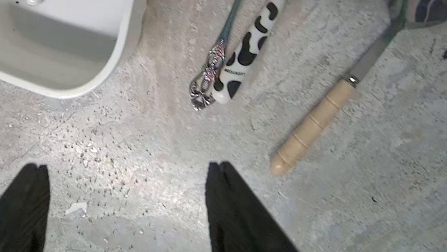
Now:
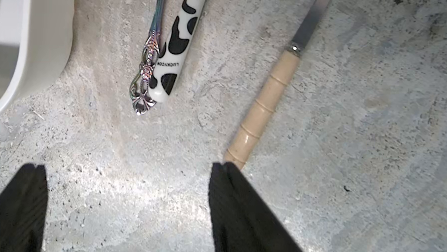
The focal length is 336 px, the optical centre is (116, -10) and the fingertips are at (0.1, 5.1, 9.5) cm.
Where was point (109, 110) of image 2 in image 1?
[166, 101]
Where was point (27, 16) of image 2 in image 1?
[127, 11]
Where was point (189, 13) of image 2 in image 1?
[261, 32]
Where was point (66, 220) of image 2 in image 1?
[110, 189]
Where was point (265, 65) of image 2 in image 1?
[320, 88]
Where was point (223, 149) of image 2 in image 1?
[271, 152]
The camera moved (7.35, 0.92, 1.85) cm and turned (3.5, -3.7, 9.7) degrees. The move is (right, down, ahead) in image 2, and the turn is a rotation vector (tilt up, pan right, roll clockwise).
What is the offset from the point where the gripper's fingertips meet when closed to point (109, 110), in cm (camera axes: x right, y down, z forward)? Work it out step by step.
Match in image 1: (166, 101)
Lens distortion: small
With the camera's turn undone = (166, 101) rotated by (-3.5, 3.7, -9.7) degrees = (210, 114)
Shift in x = 210 - 109 = 101 px
Pixels from centre = 210 - 116 = 94 px
Depth = (focal length * move right - pixels from centre * move ahead) / shift = (336 * 7.35 - 94 * 1.85) / 101 = (2469.6 - 173.9) / 101 = 2295.7 / 101 = 22.7 cm
Right of the camera ≈ -0.5 cm
Down from the camera ≈ 7.6 cm
From the fingertips = (right, down, depth) - fingertips = (-0.5, 7.6, 22.7) - (0.1, 5.1, 9.5) = (-0.6, 2.5, 13.2) cm
Is that point where the fingertips would close? no
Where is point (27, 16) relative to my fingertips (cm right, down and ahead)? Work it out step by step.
Match in image 1: (127, 11)
Lens distortion: small
With the camera's turn undone = (127, 11) rotated by (-3.5, 3.7, -9.7) degrees = (154, 28)
Shift in x = 154 - 27 = 127 px
Pixels from centre = 154 - 116 = 38 px
Depth = (focal length * move right - pixels from centre * move ahead) / shift = (336 * 7.35 - 38 * 1.85) / 127 = (2469.6 - 70.3) / 127 = 2399.3 / 127 = 18.9 cm
Right of the camera ≈ -5.0 cm
Down from the camera ≈ 1.3 cm
From the fingertips = (right, down, depth) - fingertips = (-5.0, 1.3, 18.9) - (0.1, 5.1, 9.5) = (-5.1, -3.8, 9.4) cm
Is that point where the fingertips would close? no
